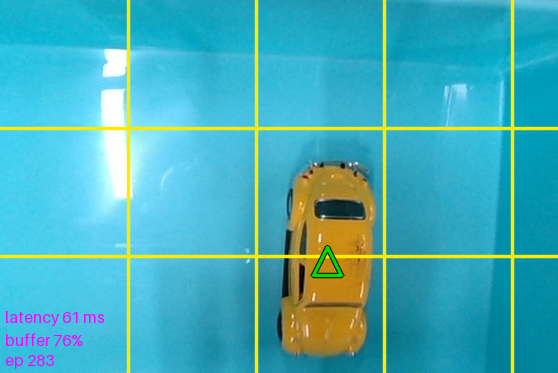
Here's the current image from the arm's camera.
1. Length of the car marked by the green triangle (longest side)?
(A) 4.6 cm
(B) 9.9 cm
(B)
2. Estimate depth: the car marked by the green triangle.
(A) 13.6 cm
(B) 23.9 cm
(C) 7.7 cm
(B)
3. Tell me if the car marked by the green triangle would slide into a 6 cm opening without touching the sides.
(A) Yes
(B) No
(A)
